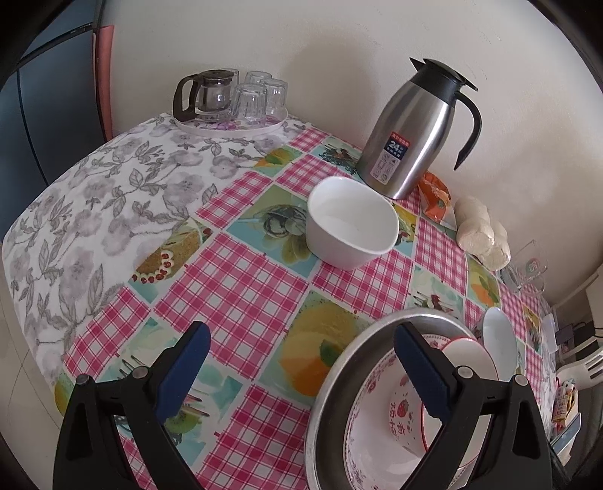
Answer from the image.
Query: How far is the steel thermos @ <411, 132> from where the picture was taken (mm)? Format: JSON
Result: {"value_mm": 298}
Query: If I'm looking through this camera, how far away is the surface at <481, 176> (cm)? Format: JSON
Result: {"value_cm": 40.1}
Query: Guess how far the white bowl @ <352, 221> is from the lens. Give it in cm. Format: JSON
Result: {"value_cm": 31.6}
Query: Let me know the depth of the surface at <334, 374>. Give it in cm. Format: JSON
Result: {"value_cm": 15.0}
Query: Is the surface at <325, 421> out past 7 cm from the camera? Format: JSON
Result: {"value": true}
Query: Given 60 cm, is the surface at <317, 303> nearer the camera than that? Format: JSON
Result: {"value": true}
